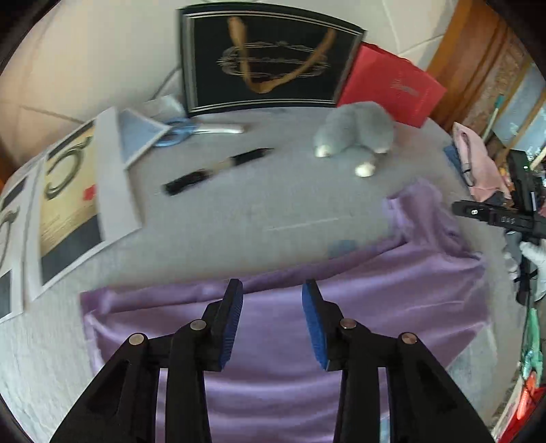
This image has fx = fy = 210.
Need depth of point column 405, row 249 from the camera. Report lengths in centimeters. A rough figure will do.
~21 centimeters
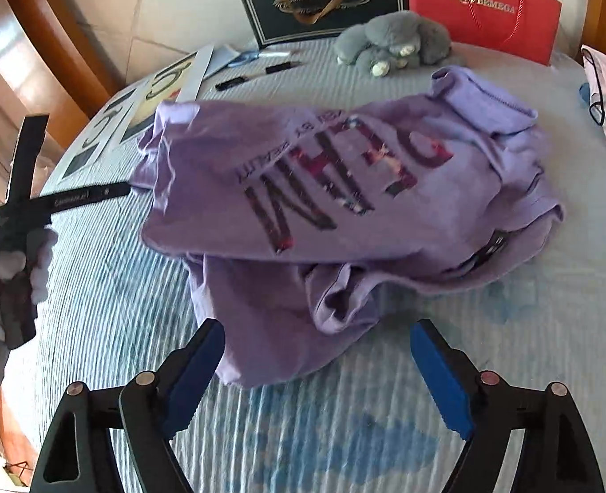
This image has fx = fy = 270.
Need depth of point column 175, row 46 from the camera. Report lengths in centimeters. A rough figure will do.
~61 centimeters
